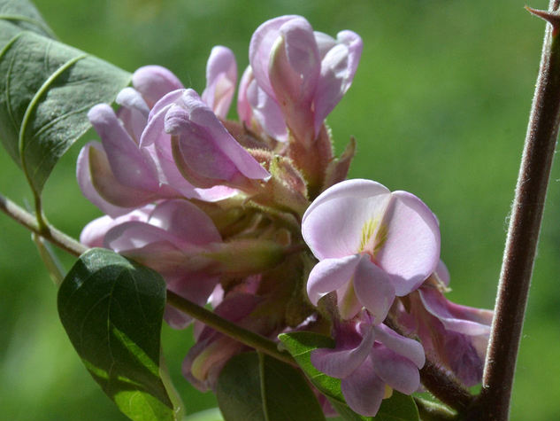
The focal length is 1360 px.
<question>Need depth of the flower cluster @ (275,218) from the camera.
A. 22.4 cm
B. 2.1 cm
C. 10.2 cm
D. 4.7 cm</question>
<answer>A.</answer>
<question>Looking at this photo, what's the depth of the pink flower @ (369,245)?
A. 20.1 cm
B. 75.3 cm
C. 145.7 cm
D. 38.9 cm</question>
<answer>A.</answer>
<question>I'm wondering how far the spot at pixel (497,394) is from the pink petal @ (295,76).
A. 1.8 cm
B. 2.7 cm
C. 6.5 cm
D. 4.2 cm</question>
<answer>C.</answer>
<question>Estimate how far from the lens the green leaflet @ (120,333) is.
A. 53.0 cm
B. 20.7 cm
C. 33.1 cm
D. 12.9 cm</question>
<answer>B.</answer>
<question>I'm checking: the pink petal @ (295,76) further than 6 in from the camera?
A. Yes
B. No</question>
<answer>A.</answer>
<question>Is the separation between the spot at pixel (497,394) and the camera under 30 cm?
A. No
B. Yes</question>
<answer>B.</answer>
